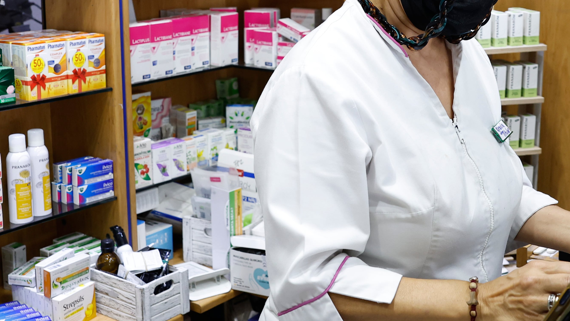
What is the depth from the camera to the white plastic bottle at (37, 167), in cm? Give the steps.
Opposite edges: (35, 128), (43, 216)
Physical size across the line of sight ≈ 29.9 cm
Size in the image = √((43 - 35)² + (216 - 128)²) = 88 px
Focal length ≈ 750 px
Distance from the camera = focal length × physical size / size in the image = 750 × 29.9 / 88 = 254.8 cm
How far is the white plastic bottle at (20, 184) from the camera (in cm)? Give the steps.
Opposite edges: (16, 133), (20, 224)
Physical size across the line of sight ≈ 30.1 cm
Size in the image = √((20 - 16)² + (224 - 133)²) = 91 px
Distance from the camera = focal length × physical size / size in the image = 750 × 30.1 / 91 = 248.1 cm
